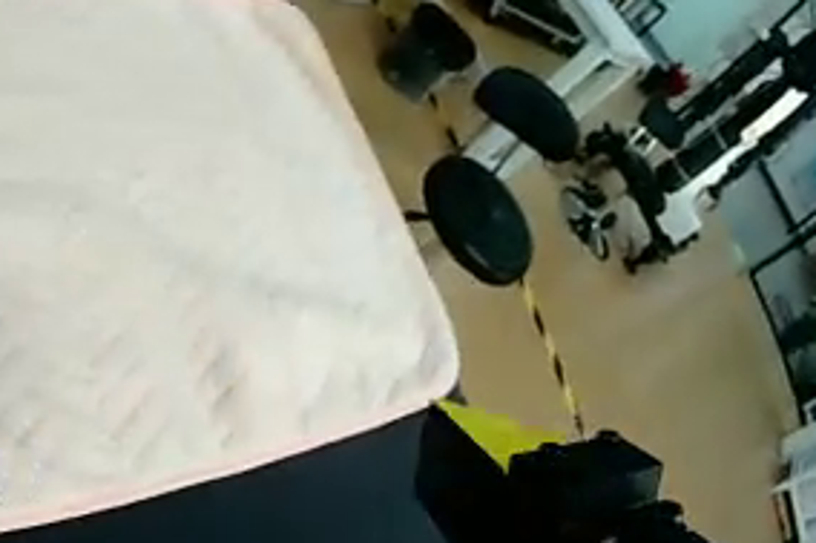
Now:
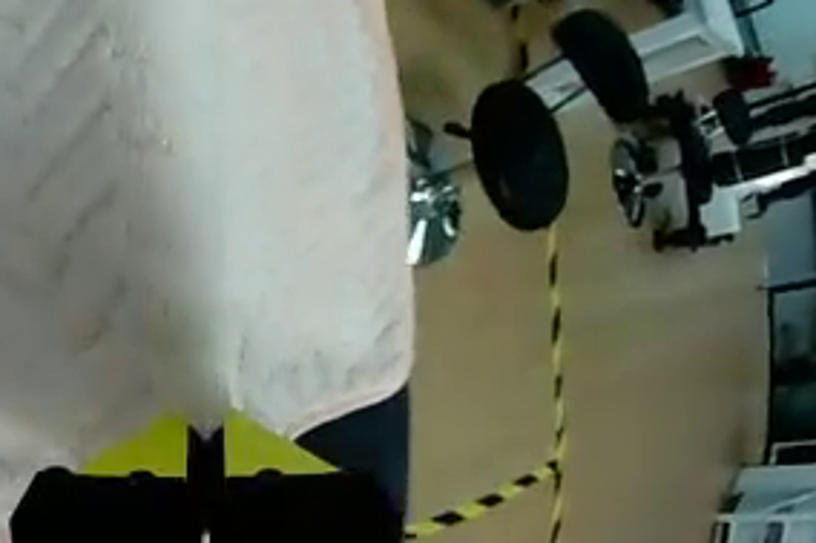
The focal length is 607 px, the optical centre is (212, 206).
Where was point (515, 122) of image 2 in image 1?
[465, 187]
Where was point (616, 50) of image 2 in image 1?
[536, 93]
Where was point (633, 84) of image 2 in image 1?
[561, 119]
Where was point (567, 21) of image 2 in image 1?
[484, 84]
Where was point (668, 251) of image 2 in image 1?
[641, 270]
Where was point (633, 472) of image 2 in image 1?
[679, 480]
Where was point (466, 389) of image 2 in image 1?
hidden
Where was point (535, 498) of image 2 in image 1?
hidden
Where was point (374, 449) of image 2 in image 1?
hidden
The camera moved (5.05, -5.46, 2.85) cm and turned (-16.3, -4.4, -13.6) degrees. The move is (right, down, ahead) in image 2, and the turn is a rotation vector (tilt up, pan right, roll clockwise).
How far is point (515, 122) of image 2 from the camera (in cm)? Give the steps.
Same point in image 1: (465, 187)
Lens distortion: too large to triangulate
Depth by eye ~ 109.0 cm
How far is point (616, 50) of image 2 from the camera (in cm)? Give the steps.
Same point in image 1: (536, 93)
Lens distortion: too large to triangulate
Depth by eye ~ 96.2 cm
